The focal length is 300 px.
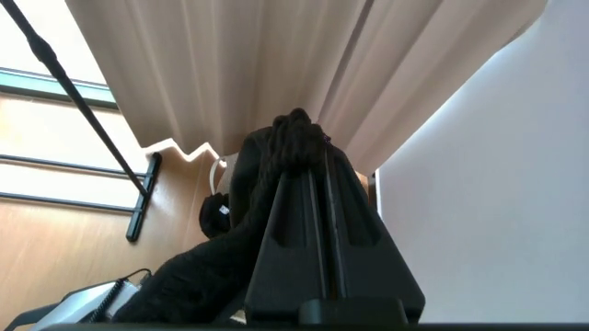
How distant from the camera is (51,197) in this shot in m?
1.221

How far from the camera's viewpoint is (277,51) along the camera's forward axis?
866 millimetres

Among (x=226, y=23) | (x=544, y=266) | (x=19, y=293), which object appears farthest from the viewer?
(x=19, y=293)

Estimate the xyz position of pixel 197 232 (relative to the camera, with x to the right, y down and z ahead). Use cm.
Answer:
(-40.2, 29.2, 126.3)

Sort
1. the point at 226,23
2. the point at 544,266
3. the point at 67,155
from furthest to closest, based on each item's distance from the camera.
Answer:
the point at 67,155, the point at 226,23, the point at 544,266

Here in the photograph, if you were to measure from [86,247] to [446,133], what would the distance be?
1.393m

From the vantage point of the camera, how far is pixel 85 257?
1.141m

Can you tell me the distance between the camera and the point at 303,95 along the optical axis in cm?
99.5

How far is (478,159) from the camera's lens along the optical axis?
804 millimetres

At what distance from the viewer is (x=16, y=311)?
102.8cm

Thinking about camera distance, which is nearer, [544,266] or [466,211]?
[544,266]

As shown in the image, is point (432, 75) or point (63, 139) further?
point (63, 139)

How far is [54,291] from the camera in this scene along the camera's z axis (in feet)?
3.522

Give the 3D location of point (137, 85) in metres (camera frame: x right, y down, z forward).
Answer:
(-0.544, -0.275, 1.042)

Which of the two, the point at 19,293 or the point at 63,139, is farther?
the point at 63,139

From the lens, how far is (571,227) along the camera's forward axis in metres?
0.549

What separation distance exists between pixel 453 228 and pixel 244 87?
2.614 feet

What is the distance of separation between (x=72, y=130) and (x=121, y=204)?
1.524ft

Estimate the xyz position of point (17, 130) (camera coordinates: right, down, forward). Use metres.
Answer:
(-1.242, -0.151, 1.323)

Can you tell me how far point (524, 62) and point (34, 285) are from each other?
1693mm

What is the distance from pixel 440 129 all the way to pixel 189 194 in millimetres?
1050

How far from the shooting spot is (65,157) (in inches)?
51.48

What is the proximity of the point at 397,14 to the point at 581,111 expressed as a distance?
0.429 metres
